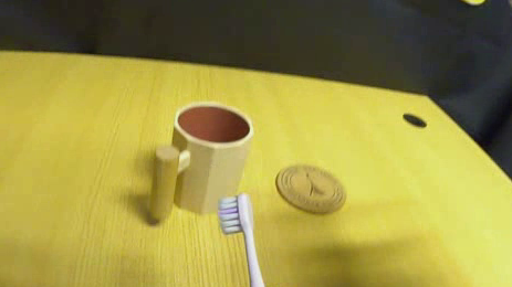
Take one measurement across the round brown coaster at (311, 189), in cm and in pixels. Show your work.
Actual size ≈ 8.9 cm
Edges: (275, 177), (344, 200)
Size in the image = √((344 − 275)² + (200 − 177)²) = 73 px
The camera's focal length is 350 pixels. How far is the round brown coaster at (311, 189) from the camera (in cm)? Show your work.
Distance from the camera = focal length × actual size ÷ size in the image = 350 × 8.9 ÷ 73 = 42.7 cm
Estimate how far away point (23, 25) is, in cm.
49.1
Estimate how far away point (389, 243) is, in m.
0.365
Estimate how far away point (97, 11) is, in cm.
51.0
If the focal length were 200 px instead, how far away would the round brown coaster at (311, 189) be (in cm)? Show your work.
Distance from the camera = focal length × actual size ÷ size in the image = 200 × 8.9 ÷ 73 = 24.4 cm
